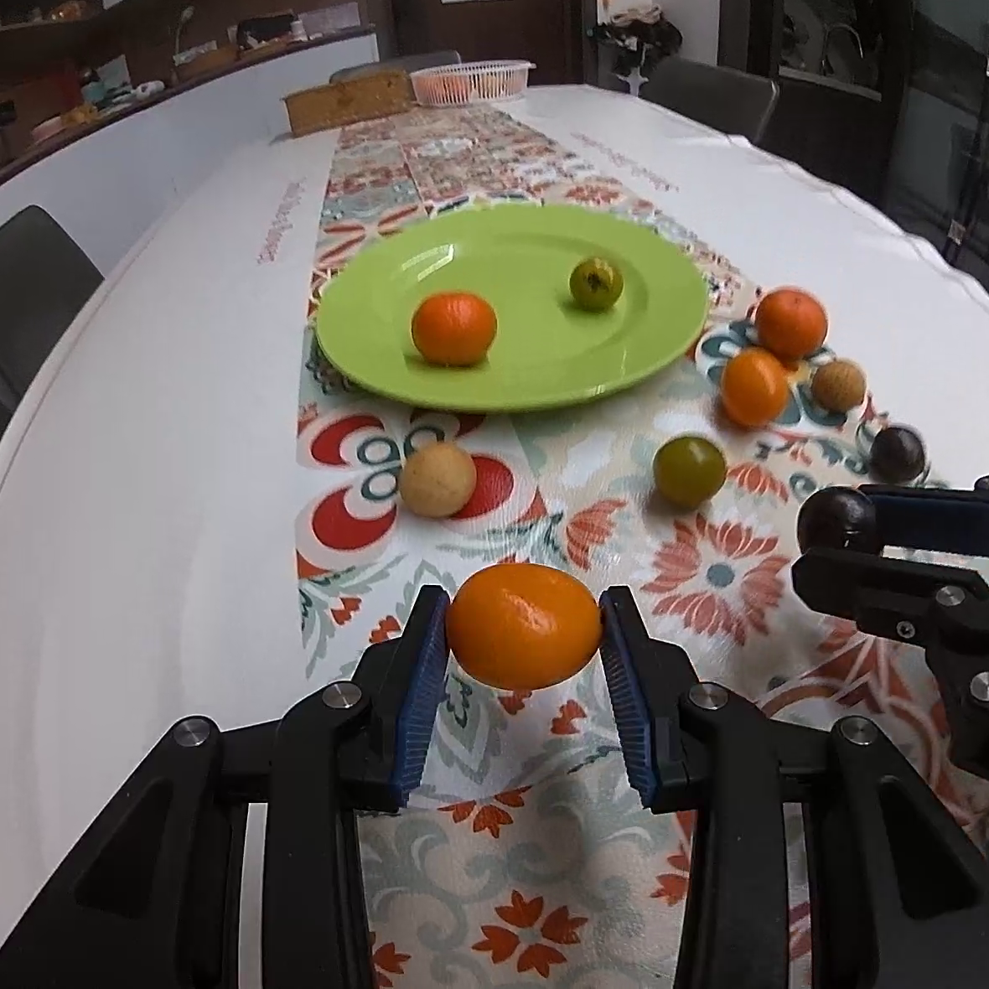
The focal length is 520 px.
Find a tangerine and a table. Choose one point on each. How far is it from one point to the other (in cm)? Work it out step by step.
Tangerine: pixel (453, 328), depth ≈ 22.2 cm
Table: pixel (137, 437), depth ≈ 24.1 cm
Difference in the image plane ≈ 20.2 cm
Depth difference = 24.1 − 22.2 = 1.9 cm
Total distance = √(difference in the image plane² + depth difference²) = √(20.2² + 1.9²) = 20.3 cm
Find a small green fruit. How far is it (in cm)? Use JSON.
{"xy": [595, 283], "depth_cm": 25.9}
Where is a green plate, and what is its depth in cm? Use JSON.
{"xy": [396, 319], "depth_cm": 27.4}
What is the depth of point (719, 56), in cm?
140.0
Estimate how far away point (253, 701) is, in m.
0.15
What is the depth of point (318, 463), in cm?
21.9
